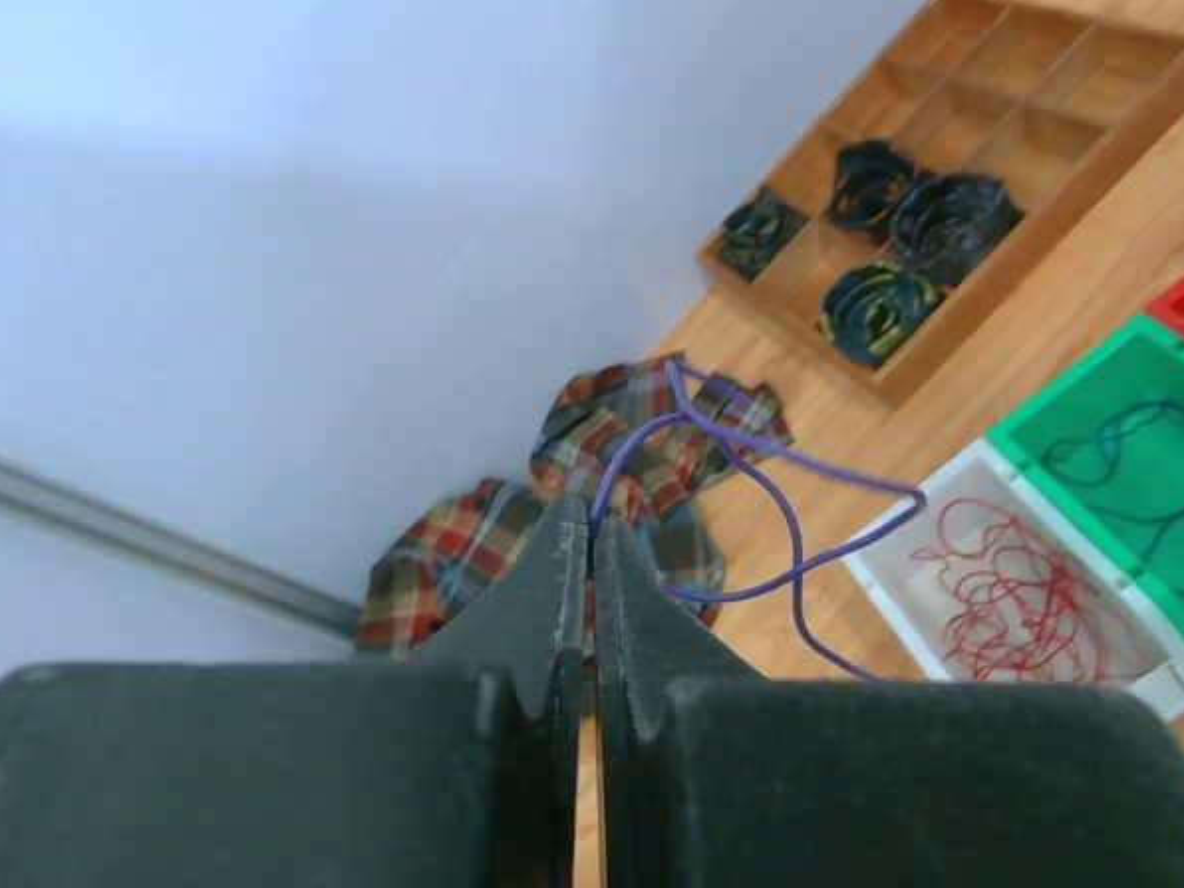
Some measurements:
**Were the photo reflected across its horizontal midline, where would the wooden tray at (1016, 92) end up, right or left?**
Right.

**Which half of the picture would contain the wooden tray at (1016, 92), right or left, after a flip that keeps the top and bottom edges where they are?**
Left.

